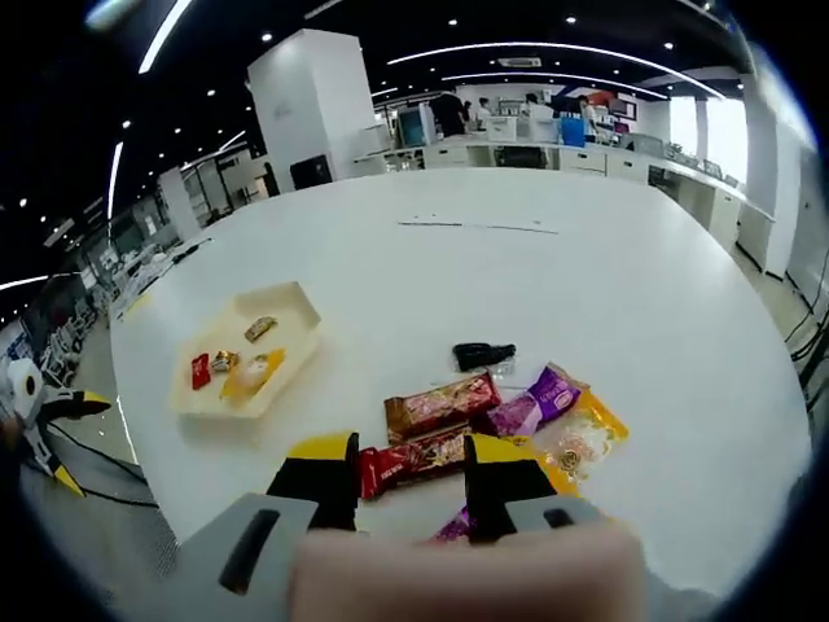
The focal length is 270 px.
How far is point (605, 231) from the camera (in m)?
0.37
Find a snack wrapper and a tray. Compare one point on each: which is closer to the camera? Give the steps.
Snack wrapper: at (450, 404), depth ≈ 18.1 cm
Tray: at (294, 333), depth ≈ 28.5 cm
Comparison: 18.1 < 28.5
Answer: snack wrapper
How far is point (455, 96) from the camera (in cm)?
338.7
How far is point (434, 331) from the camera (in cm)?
26.2
